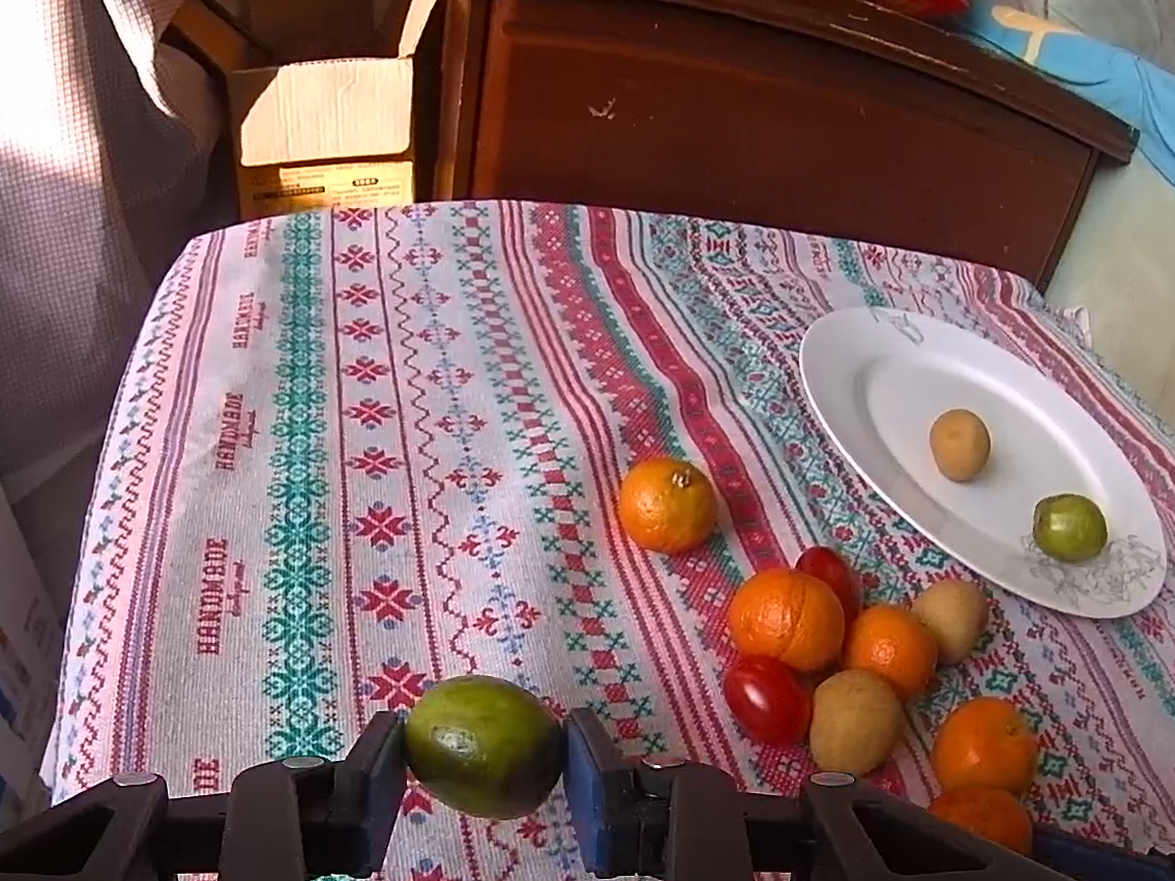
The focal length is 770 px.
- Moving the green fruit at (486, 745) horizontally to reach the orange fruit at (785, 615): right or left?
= right
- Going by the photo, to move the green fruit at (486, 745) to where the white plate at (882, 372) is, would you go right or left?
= right
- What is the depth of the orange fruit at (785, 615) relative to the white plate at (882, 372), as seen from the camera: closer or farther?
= closer
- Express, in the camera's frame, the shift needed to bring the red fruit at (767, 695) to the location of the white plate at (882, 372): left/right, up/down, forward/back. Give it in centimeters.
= right: 11.4, then up: 12.1, then forward: 13.8
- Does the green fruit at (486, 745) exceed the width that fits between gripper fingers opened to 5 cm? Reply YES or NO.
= NO
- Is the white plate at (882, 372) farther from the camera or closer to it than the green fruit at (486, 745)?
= farther
